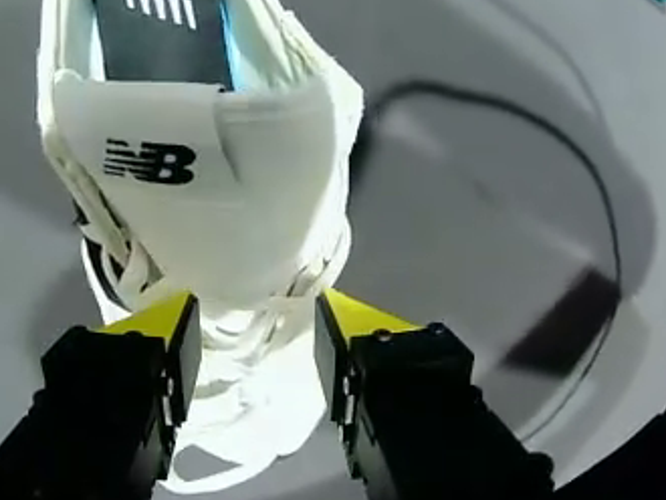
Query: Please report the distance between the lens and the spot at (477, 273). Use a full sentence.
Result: The distance from the camera to the spot at (477, 273) is 289 mm.
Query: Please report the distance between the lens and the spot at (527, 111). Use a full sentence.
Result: The distance from the camera to the spot at (527, 111) is 279 mm.
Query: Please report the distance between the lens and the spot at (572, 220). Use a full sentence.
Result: The distance from the camera to the spot at (572, 220) is 321 mm.
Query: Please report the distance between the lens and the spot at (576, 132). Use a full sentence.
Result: The distance from the camera to the spot at (576, 132) is 305 mm.
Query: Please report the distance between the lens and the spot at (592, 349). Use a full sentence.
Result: The distance from the camera to the spot at (592, 349) is 379 mm.
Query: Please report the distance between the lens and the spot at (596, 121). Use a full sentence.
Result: The distance from the camera to the spot at (596, 121) is 315 mm.
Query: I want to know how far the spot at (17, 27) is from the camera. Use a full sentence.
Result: The spot at (17, 27) has a depth from the camera of 154 mm.
